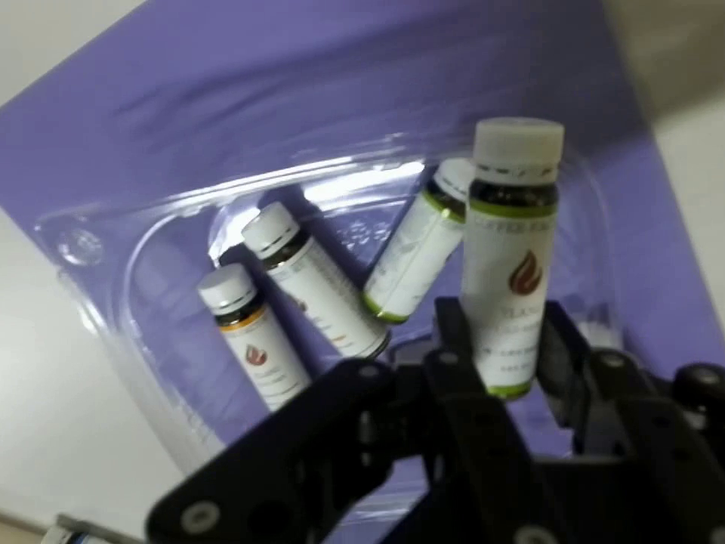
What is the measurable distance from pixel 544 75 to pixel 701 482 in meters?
0.164

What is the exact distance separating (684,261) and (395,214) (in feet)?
0.415

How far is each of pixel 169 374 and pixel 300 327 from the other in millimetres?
81

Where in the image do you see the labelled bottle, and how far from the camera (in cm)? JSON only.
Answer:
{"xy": [511, 248], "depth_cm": 14.3}

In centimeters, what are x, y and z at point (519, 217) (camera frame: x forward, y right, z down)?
(14.0, 4.0, -1.4)

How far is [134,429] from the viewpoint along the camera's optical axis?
32.2cm

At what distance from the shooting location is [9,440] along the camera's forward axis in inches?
13.37

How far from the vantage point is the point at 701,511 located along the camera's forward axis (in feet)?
0.234

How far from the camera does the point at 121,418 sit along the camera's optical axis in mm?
319

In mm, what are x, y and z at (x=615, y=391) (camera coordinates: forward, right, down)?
(113, 53, 25)

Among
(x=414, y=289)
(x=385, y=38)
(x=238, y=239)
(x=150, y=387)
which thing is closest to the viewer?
(x=385, y=38)

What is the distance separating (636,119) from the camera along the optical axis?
0.206 meters

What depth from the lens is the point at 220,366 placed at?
29.1cm

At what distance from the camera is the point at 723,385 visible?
0.111 m

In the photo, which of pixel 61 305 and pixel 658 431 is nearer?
pixel 658 431

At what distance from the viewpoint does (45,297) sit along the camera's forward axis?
0.929 ft

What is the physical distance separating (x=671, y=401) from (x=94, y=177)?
0.236m

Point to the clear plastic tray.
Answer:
(269, 178)

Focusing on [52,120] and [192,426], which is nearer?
[52,120]
